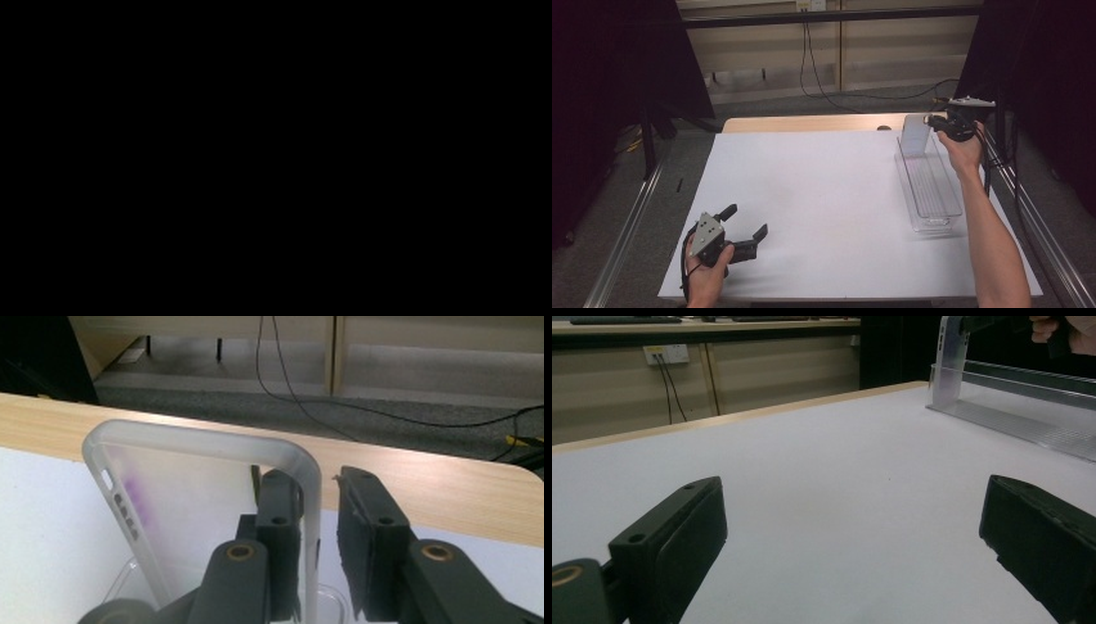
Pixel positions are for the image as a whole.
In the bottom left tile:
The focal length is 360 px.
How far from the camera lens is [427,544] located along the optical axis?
73 millimetres

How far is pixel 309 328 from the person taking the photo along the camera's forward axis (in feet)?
4.304

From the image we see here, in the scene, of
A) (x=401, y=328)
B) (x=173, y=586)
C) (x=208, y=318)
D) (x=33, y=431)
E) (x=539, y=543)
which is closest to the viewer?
(x=173, y=586)

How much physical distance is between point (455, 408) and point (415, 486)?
1.332 metres

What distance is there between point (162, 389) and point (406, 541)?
1.783 meters

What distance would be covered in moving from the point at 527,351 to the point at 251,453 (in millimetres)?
1460

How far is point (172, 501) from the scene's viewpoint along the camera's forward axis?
109 mm

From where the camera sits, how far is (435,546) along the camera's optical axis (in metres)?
0.072

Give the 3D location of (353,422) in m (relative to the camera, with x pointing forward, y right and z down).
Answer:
(1.444, 0.335, -0.197)

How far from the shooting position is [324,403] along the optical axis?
153.7 cm

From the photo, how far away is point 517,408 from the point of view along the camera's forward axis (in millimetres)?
1413

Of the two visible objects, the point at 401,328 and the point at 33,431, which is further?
the point at 401,328

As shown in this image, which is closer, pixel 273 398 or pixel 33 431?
pixel 33 431

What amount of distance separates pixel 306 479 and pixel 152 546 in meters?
0.083

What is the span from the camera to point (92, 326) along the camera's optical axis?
5.055ft

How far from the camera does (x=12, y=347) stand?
4.166 feet

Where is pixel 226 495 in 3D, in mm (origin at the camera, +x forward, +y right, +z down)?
(99, -13, 7)
